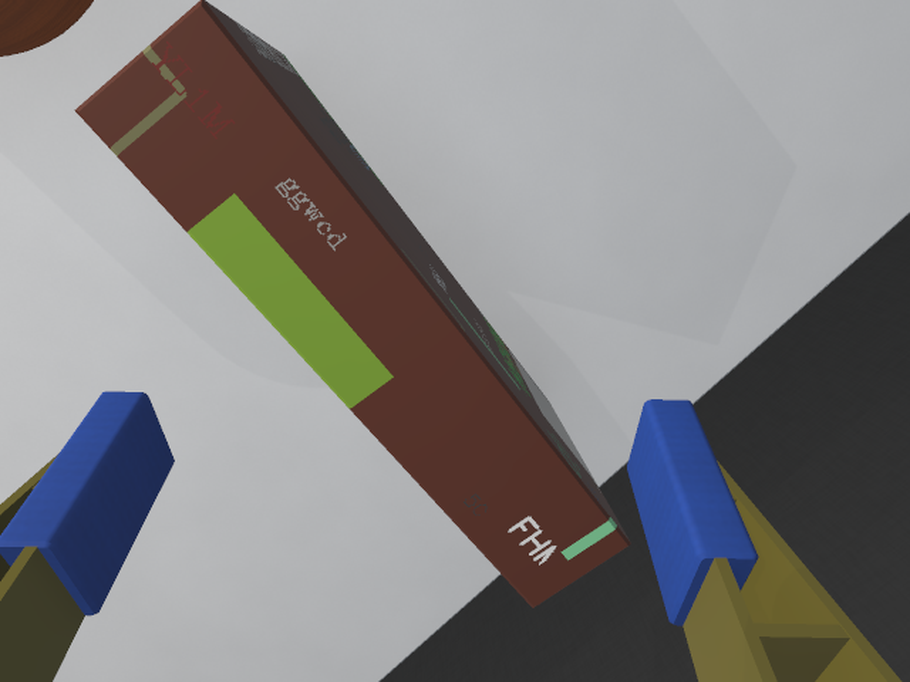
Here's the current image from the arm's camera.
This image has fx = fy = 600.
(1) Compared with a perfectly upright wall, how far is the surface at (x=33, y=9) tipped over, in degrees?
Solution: 3
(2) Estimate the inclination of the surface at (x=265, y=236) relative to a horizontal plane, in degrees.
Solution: 0
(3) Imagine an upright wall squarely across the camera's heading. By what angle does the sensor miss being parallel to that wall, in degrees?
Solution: 70
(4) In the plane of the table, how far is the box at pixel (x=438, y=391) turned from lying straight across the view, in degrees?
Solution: 54
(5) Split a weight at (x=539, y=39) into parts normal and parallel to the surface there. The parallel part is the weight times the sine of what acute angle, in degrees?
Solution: 0
